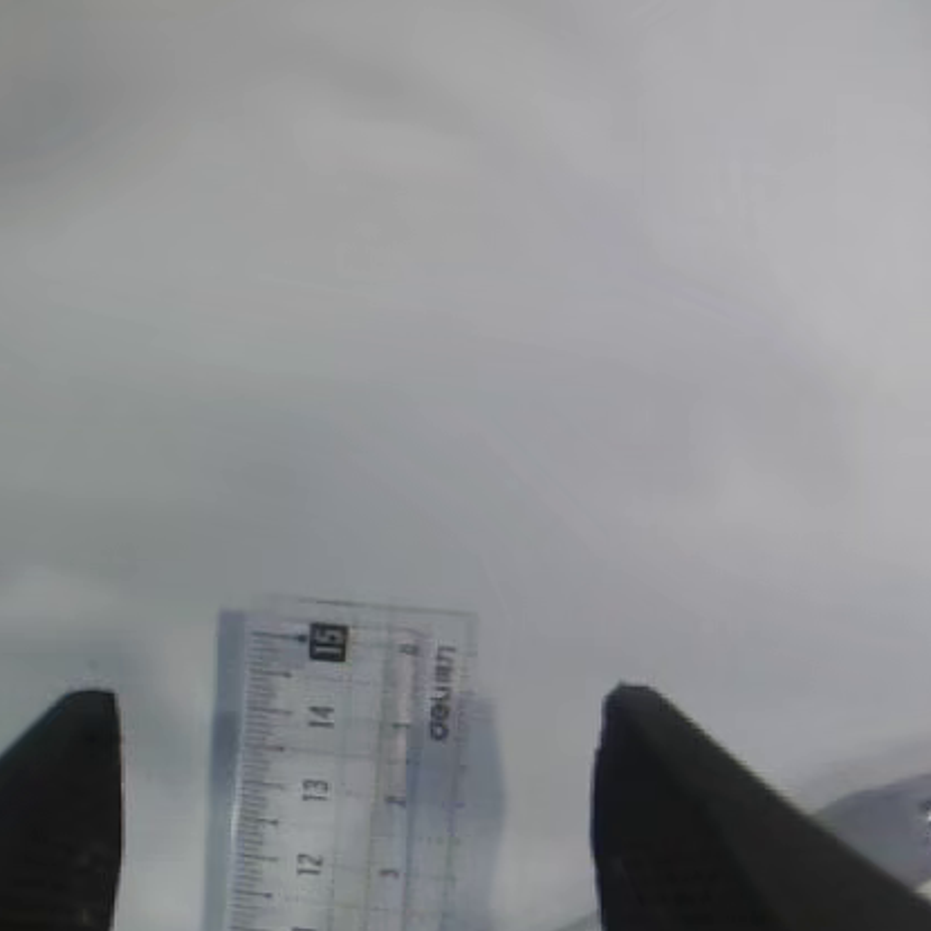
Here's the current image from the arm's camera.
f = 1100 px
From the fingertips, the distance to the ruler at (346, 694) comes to 4.1 centimeters.
